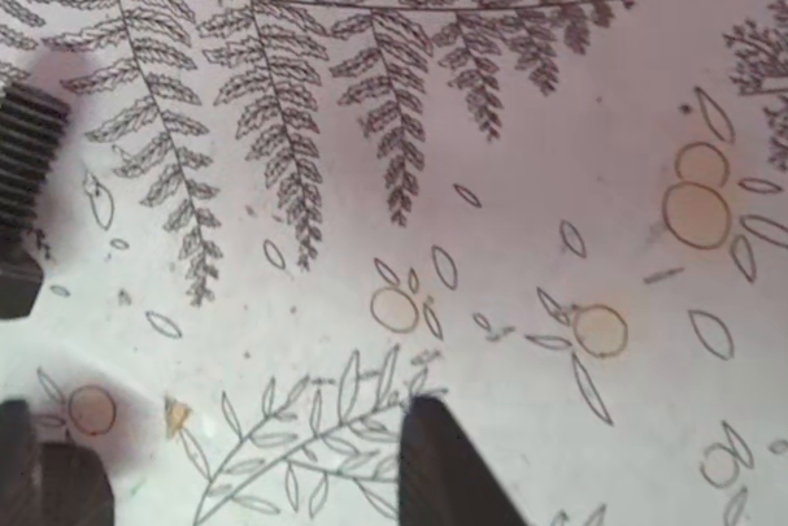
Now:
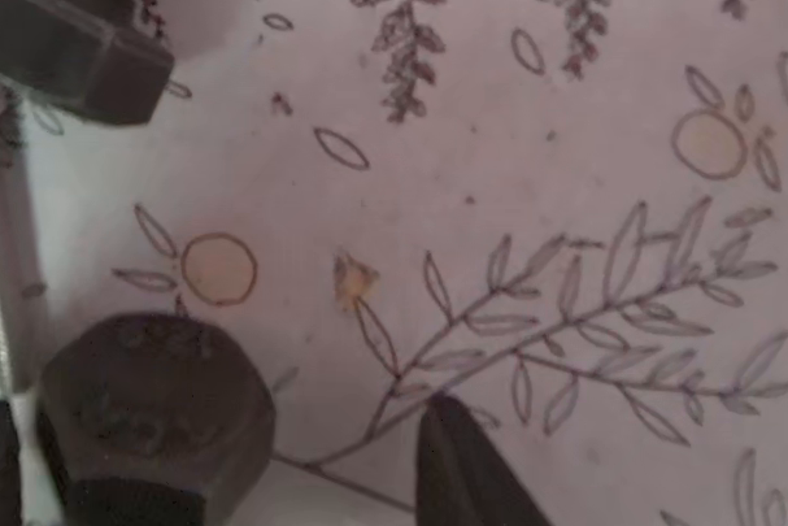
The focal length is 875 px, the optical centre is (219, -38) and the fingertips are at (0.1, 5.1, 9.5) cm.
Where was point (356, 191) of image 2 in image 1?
[174, 353]
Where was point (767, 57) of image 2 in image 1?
[424, 250]
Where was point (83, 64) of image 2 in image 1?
out of view
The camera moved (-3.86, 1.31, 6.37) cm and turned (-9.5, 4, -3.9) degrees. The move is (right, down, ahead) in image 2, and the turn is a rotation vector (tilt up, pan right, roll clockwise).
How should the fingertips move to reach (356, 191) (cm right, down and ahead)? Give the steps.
Match in image 1: (174, 353)
Lens distortion: small
With the camera's turn undone = (174, 353) rotated by (9.5, -4, 3.9) degrees = (96, 186)
Shift in x = 96 - 356 = -260 px
Pixels from centre = 96 - 219 = -123 px
Depth = (focal length * move right - pixels from centre * move ahead) / shift = (875 * (-3.86) - (-123) * 6.37) / (-260) = (-3377.5 - (-783.51)) / (-260) = -2593.99 / (-260) = 10.0 cm
Right of the camera ≈ 1.6 cm
Down from the camera ≈ 2.4 cm
Offset = (right, down, depth) - fingertips = (1.6, 2.4, 10.0) - (0.1, 5.1, 9.5) = (1.5, -2.7, 0.5) cm
Would the fingertips close on that exact spot? no
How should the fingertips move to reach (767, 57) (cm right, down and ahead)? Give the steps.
Match in image 1: (424, 250)
Lens distortion: small
With the camera's turn undone = (424, 250) rotated by (9.5, -4, 3.9) degrees = (339, 104)
Shift in x = 339 - 767 = -428 px
Pixels from centre = 339 - 219 = 120 px
Depth = (focal length * move right - pixels from centre * move ahead) / shift = (875 * (-3.86) - 120 * 6.37) / (-428) = (-3377.5 - 764.4) / (-428) = -4141.9 / (-428) = 9.7 cm
Right of the camera = (x - centre x) * depth / focal length = (767 - 219) * 9.7 / 875 = 6.1 cm
Down from the camera = (y - centre y) * depth / focal length = (57 - (-38)) * 9.7 / 875 = 1.1 cm
Offset = (right, down, depth) - fingertips = (6.1, 1.1, 9.7) - (0.1, 5.1, 9.5) = (6.0, -4.0, 0.2) cm
Would the fingertips close on that exact spot? no
